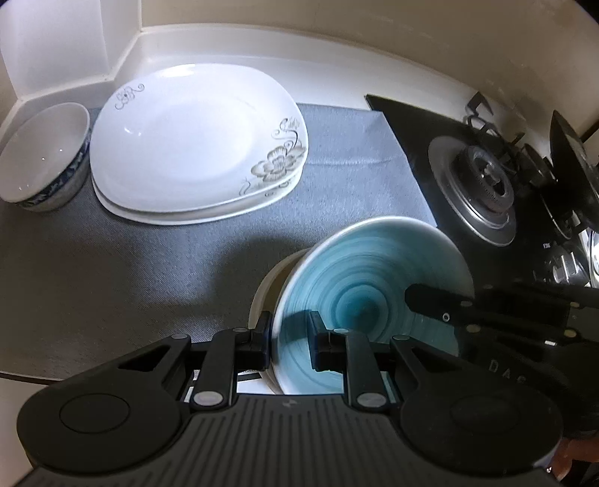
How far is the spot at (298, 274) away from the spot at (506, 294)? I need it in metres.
It comes to 0.12 metres.
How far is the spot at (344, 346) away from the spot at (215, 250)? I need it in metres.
It comes to 0.16 metres.
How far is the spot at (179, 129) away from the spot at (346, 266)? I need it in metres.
It comes to 0.22 metres.
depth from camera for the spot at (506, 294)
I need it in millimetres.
I'd estimate 123 millimetres.
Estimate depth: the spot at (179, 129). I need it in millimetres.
It's roughly 248 millimetres from the lens.
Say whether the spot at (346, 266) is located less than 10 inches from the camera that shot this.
Yes
